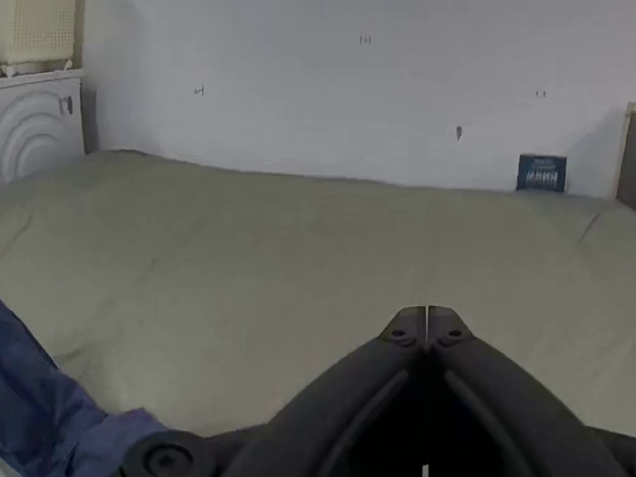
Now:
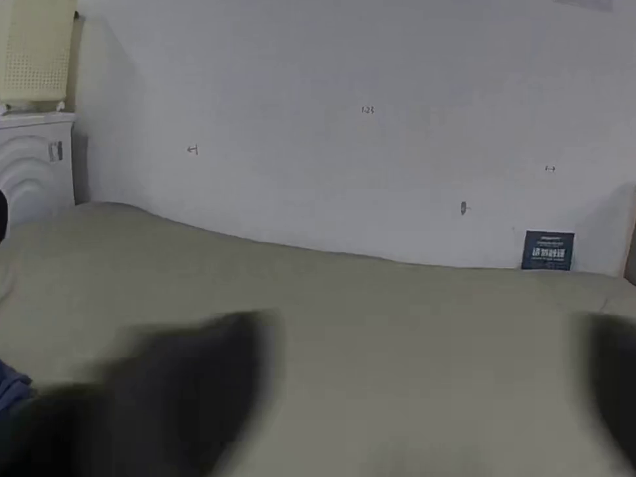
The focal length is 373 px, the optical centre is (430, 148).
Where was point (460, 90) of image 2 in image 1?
[452, 20]
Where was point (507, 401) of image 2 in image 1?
[499, 291]
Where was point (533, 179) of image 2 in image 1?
[524, 103]
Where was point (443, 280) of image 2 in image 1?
[440, 198]
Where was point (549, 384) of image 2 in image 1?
[540, 278]
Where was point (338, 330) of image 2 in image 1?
[339, 236]
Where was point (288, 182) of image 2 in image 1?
[291, 115]
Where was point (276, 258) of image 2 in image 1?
[280, 184]
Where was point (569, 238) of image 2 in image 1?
[562, 162]
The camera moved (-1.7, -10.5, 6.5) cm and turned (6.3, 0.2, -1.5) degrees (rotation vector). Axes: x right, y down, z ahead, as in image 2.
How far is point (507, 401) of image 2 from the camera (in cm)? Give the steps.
Match in image 1: (499, 291)
Lens distortion: too large to triangulate
Estimated depth ≈ 53.3 cm
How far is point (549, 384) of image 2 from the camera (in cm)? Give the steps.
Match in image 1: (540, 278)
Lens distortion: too large to triangulate
Estimated depth ≈ 57.3 cm
